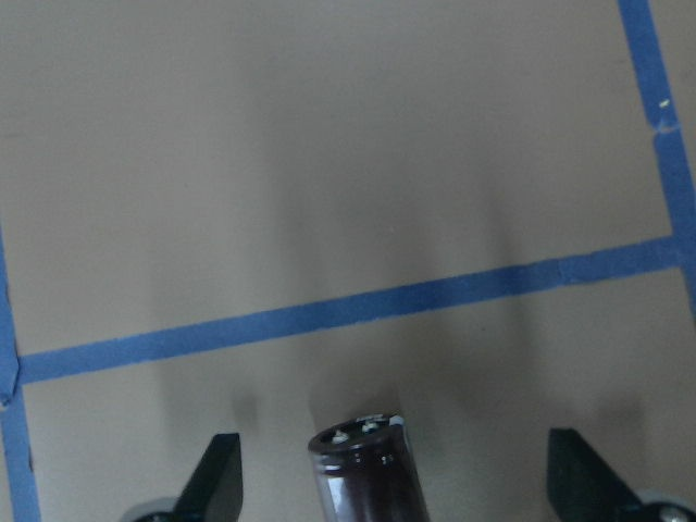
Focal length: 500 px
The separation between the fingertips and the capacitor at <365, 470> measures 22 mm.
